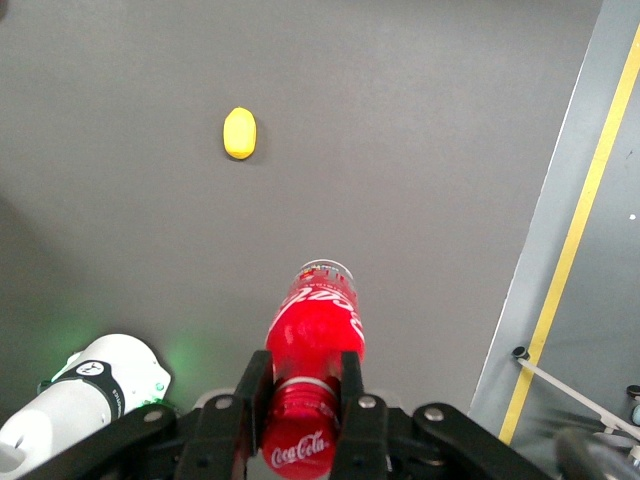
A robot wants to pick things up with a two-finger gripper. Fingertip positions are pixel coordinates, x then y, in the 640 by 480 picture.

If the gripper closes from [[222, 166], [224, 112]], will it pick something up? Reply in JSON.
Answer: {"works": false, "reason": "slips"}

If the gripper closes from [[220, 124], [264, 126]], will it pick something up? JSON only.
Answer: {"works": true}

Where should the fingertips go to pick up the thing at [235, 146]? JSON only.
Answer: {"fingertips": [[221, 131], [262, 137]]}

